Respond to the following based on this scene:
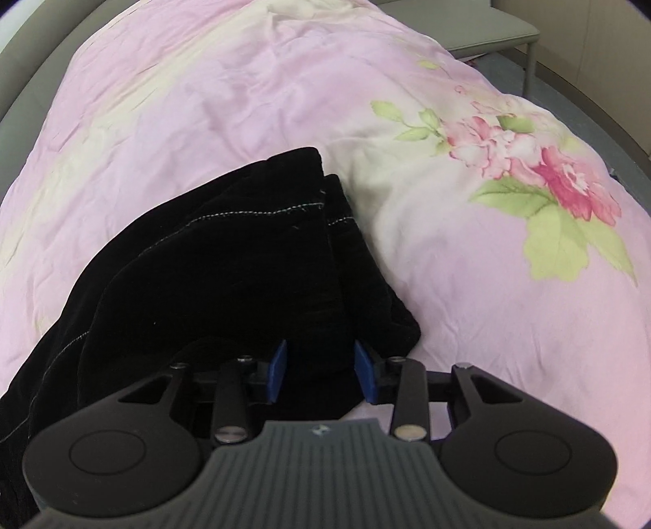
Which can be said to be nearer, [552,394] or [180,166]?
[552,394]

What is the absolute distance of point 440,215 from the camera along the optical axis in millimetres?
168

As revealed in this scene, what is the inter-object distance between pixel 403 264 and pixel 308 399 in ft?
0.293

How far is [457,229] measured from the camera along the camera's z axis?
0.160 m

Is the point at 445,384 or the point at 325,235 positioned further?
the point at 325,235

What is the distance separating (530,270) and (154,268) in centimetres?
20.3

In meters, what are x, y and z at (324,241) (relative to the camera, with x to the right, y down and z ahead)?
(0.001, -0.016, 0.151)

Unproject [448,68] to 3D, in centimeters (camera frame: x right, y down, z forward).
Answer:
(13.0, -21.2, 23.7)

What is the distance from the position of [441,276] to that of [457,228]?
0.032 m

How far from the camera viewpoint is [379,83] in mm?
208

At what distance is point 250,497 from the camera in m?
0.039

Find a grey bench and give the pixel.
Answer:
(467, 30)

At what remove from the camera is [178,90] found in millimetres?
309

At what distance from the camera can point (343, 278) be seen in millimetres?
148

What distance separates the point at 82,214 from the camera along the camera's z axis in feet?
1.016

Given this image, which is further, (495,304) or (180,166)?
(180,166)

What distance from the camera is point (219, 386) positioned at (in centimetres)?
7.8

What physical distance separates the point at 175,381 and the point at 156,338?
0.270 feet
